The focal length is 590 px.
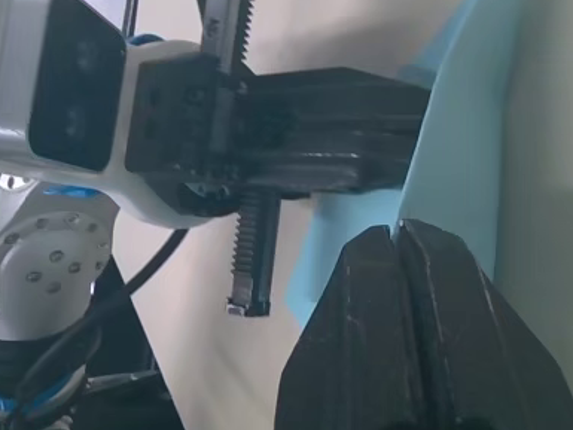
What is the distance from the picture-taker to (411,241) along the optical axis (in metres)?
0.082

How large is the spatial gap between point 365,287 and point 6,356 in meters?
0.249

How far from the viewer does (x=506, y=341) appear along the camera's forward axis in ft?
0.210

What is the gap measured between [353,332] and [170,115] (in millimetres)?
132

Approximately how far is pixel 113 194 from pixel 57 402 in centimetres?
16.2

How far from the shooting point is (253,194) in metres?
0.200

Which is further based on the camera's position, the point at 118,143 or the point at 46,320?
the point at 46,320

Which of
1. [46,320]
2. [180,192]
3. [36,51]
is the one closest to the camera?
[36,51]

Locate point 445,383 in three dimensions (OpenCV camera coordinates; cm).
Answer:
(1.7, 1.8, 6.0)

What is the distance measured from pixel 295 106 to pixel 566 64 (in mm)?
82

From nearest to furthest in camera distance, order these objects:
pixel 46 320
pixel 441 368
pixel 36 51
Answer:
1. pixel 441 368
2. pixel 36 51
3. pixel 46 320

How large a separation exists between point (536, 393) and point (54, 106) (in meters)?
0.130

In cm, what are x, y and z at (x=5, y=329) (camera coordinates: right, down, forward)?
(-12.1, 4.9, 26.6)

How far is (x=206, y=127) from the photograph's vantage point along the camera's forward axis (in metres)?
0.183

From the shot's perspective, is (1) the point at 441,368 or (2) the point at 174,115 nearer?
(1) the point at 441,368

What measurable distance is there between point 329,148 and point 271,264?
0.050 meters

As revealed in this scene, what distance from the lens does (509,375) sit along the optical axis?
0.198ft

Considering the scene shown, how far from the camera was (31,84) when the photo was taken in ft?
0.462

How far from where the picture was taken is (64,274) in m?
0.270

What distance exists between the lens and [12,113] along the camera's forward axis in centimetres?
14.0

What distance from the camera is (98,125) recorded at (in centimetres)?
17.0

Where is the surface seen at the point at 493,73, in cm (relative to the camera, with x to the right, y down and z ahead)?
(5.2, -3.6, 14.2)
